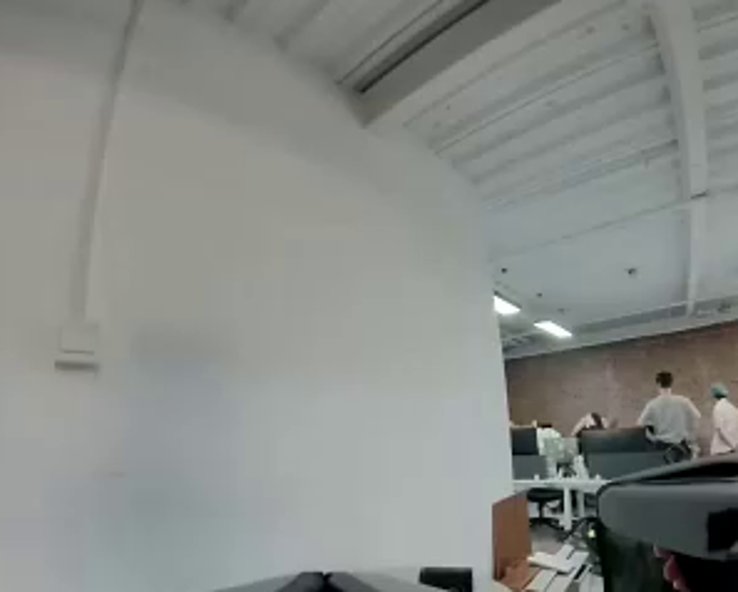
camera range to pixel 610,192 - 2446 mm.
viewer distance to pixel 600,434 - 2993 mm.
depth reading for pixel 336,516 - 887 mm.
deeper of pixel 664,289 and pixel 185,242 - Pixel 664,289.
camera range to pixel 145,570 - 511 mm.
pixel 284,304 camera distance - 988 mm.
